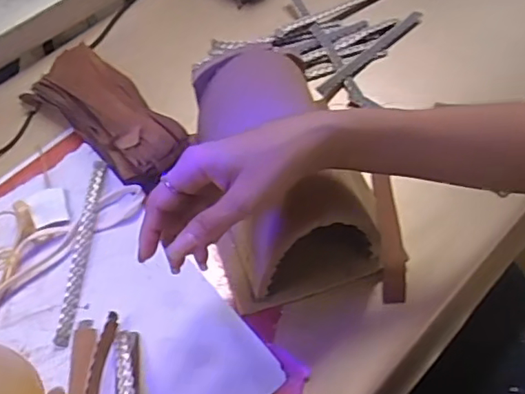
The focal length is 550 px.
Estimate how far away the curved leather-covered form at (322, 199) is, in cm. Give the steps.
Edges: (244, 45), (312, 295)
Physical size ≈ 23.5 cm
Size in pixels = sqrt((312 - 244)^2 + (295 - 45)^2) = 259 px
Depth = focal length * physical size / size in pixels = 550 * 23.5 / 259 = 49.9 cm
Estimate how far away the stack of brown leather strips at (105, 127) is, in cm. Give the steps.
Edges: (50, 68), (172, 166)
Physical size ≈ 16.5 cm
Size in pixels = sqrt((172 - 50)^2 + (166 - 68)^2) = 156 px
Depth = focal length * physical size / size in pixels = 550 * 16.5 / 156 = 58.2 cm
